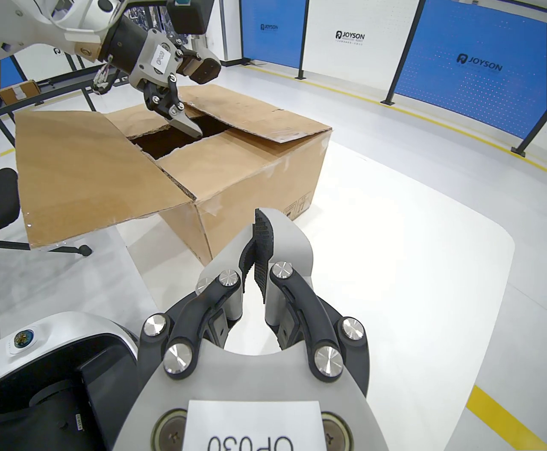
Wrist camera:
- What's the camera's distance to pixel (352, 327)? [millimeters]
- 70 millimetres
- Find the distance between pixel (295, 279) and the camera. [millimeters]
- 84 millimetres
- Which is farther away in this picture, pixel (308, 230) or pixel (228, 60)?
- pixel (228, 60)
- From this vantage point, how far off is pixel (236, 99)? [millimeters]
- 367 millimetres
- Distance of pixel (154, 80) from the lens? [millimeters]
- 247 millimetres
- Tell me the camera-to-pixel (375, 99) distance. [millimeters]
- 2441 millimetres
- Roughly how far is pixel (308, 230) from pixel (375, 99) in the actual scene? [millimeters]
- 2967 millimetres
